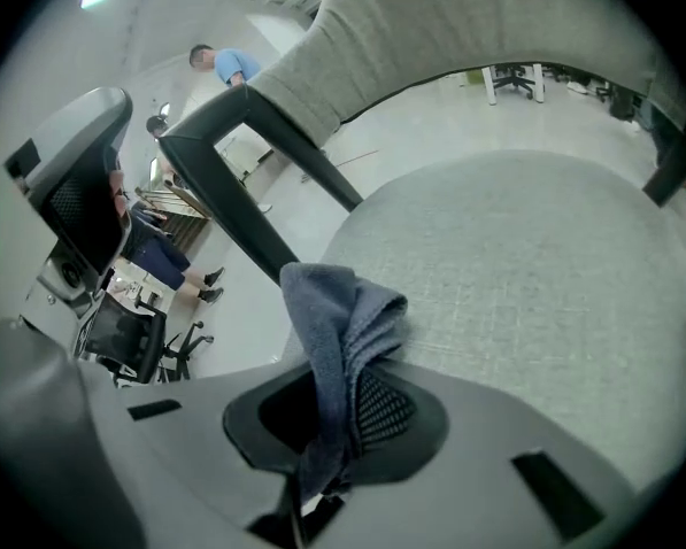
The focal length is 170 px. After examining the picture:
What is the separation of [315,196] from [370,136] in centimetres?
98.9

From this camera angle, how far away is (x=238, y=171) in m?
3.090

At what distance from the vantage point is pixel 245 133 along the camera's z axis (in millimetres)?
2479

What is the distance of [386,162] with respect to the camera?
1123mm

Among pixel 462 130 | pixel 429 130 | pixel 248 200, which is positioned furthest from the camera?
pixel 429 130

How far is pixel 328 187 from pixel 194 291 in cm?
186.2

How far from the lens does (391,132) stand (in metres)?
1.371

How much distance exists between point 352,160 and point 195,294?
6.553ft

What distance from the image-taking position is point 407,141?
3.740 feet

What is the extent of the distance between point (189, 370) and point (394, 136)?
2916 millimetres

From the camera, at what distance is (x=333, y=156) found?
5.660 ft

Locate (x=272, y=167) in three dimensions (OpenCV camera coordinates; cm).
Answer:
(-120.0, -184.9, 254.7)

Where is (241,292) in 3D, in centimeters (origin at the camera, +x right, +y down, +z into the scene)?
(-81.7, 14.8, 127.3)

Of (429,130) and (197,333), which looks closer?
(429,130)

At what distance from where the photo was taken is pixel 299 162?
17.9cm

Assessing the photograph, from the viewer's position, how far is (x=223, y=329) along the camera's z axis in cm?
117.4

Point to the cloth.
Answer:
(341, 319)

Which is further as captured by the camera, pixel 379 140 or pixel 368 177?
pixel 379 140
